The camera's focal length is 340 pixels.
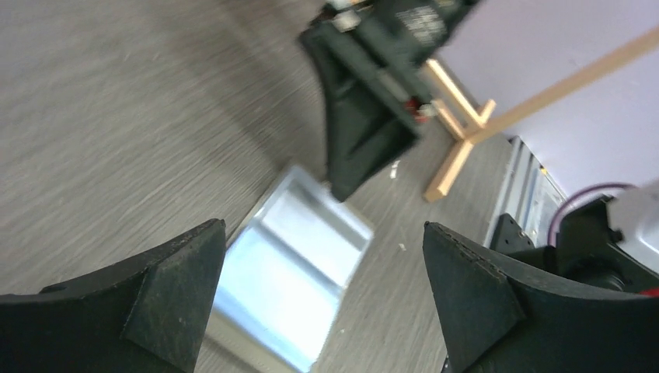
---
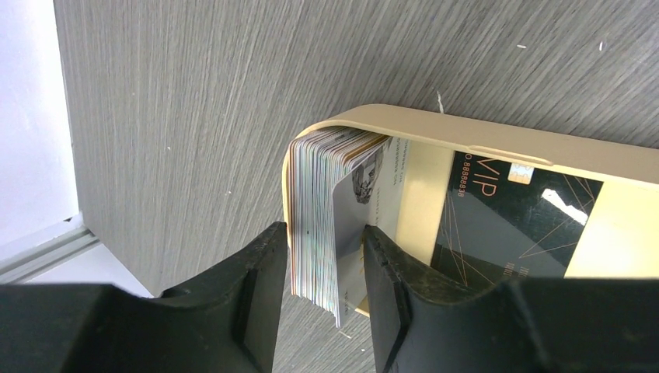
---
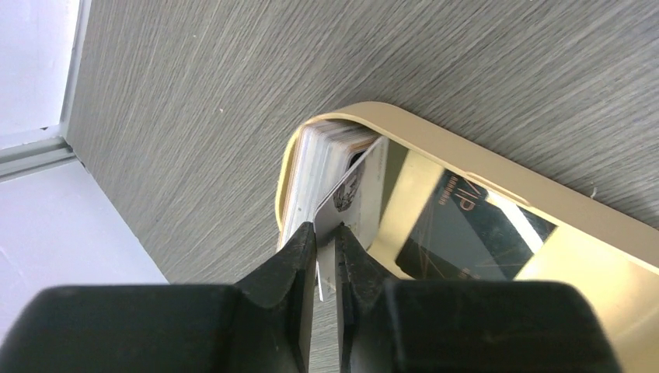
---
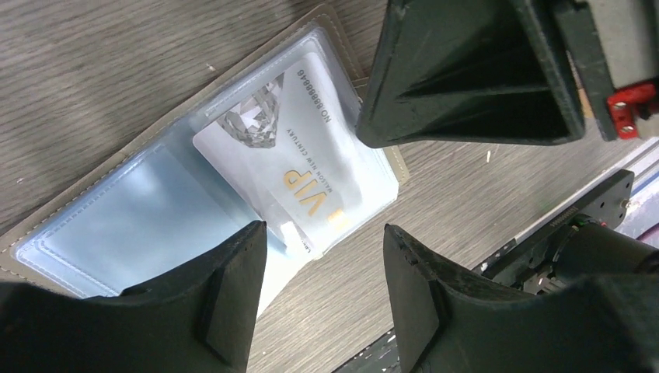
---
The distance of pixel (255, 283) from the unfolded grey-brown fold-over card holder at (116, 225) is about 0.057 meters.
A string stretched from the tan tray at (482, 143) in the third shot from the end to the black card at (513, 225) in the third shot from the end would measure 0.054 meters.
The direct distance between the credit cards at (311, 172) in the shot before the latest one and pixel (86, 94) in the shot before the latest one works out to 0.337 meters.
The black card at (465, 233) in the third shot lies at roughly 0.181 meters from the camera.
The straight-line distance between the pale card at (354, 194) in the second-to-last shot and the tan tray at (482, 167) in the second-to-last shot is 0.055 meters.
